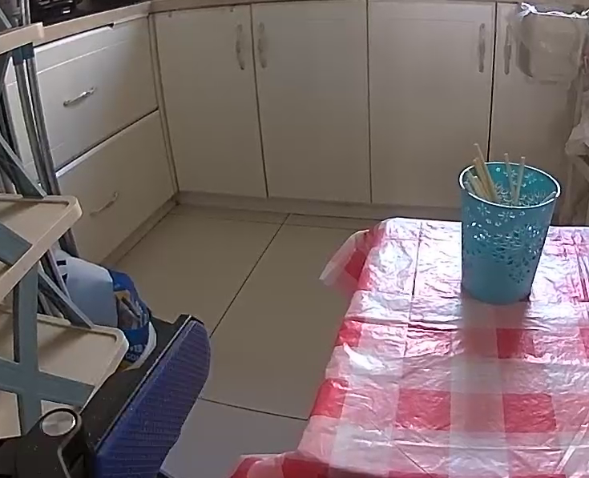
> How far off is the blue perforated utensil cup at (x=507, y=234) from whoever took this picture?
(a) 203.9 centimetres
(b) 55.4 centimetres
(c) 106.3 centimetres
b
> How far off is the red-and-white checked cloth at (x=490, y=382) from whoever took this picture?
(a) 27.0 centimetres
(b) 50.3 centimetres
b
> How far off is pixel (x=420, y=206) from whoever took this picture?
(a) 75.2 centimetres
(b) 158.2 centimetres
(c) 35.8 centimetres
b
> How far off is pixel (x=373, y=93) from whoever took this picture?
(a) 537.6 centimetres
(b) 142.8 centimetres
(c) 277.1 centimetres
b
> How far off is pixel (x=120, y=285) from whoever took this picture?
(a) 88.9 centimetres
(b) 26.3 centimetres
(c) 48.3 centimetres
a
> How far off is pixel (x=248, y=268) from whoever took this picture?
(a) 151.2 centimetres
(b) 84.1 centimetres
a
